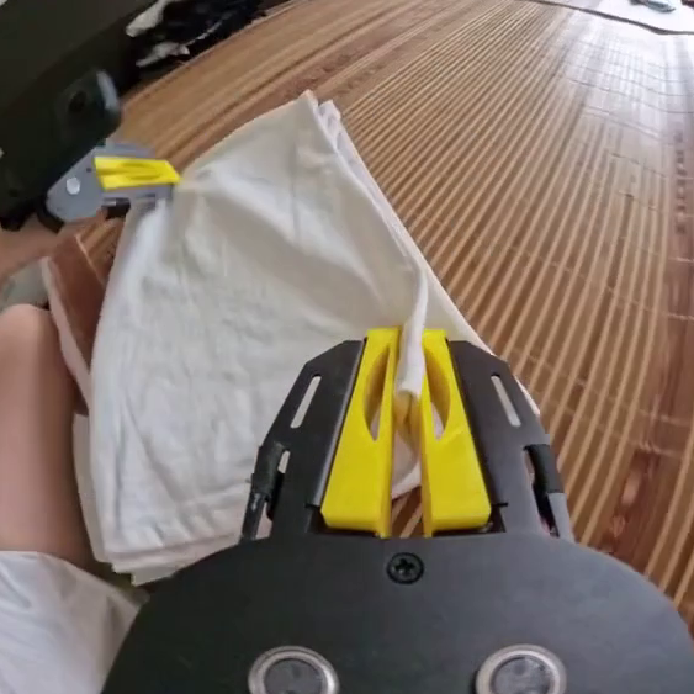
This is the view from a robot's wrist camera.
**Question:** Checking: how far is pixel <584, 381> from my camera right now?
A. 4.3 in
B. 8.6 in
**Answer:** B.

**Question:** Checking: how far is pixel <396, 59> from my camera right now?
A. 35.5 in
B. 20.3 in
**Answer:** B.

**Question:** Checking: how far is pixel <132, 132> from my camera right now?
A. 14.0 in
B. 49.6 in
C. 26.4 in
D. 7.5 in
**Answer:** C.

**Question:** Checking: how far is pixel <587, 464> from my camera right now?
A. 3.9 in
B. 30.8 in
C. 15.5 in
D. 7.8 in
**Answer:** D.

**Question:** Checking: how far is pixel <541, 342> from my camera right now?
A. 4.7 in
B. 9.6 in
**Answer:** B.

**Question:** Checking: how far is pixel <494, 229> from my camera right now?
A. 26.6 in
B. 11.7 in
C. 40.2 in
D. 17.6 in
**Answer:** B.

